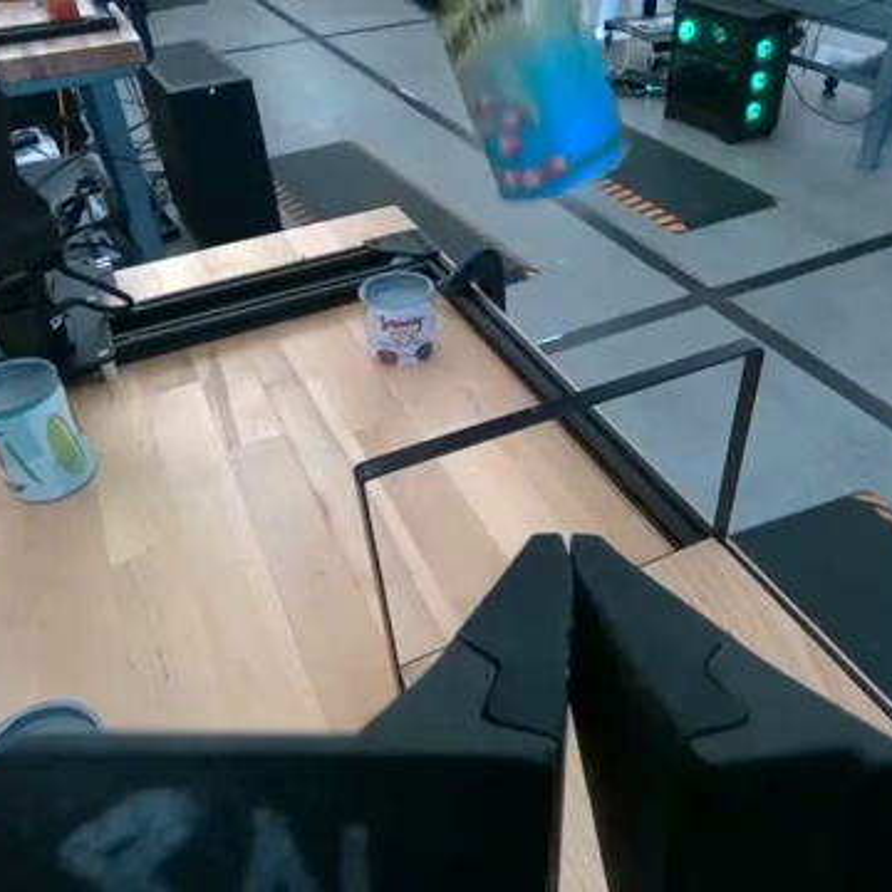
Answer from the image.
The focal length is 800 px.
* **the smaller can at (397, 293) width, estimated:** 6 centimeters
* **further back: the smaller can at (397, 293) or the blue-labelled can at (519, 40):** The smaller can
